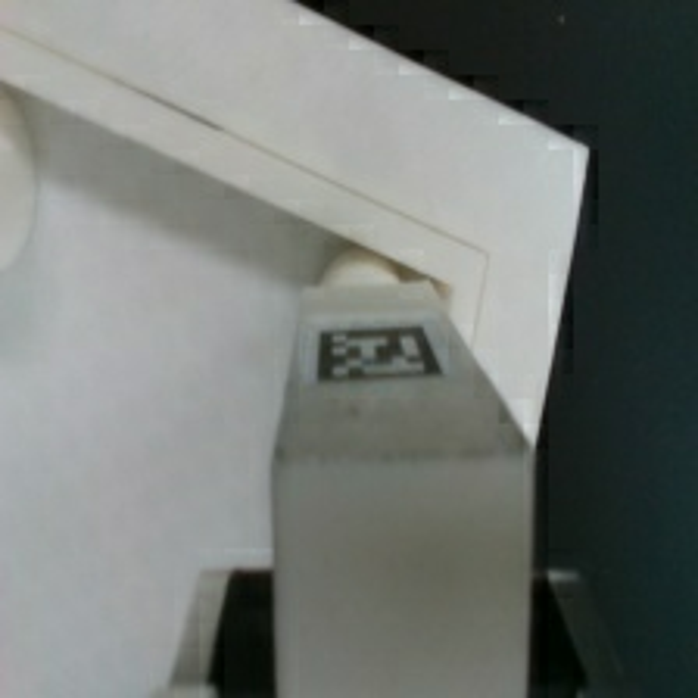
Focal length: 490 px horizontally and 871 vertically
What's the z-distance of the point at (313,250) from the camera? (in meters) 0.151
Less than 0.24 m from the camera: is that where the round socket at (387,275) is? Yes.
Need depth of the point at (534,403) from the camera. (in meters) 0.129
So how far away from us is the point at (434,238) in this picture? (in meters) 0.125
